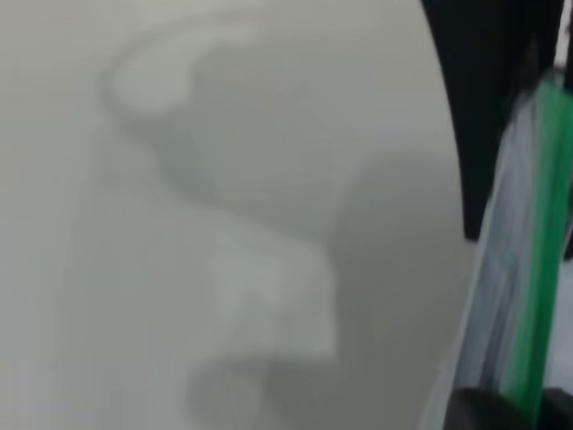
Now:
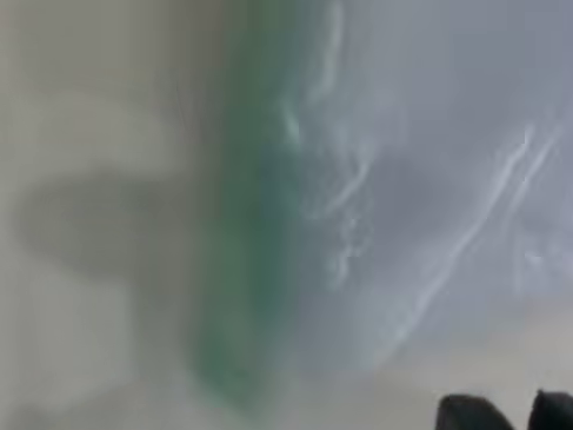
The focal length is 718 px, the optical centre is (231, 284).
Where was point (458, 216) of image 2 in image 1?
out of view
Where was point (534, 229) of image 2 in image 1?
out of view
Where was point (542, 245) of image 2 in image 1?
out of view
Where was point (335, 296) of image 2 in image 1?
out of view
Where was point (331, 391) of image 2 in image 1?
out of view
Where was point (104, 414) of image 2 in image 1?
out of view
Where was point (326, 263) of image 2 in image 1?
out of view
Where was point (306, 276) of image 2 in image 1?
out of view
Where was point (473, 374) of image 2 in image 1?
out of view
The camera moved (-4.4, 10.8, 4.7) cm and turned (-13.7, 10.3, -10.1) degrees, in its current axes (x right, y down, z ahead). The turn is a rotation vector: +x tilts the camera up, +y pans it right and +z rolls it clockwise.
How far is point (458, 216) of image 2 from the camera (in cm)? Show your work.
In image 1: out of view, so can't triangulate
Depth by eye ~ 23.1 cm
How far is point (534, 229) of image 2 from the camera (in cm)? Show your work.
In image 1: out of view, so can't triangulate
Depth by eye ~ 23.4 cm
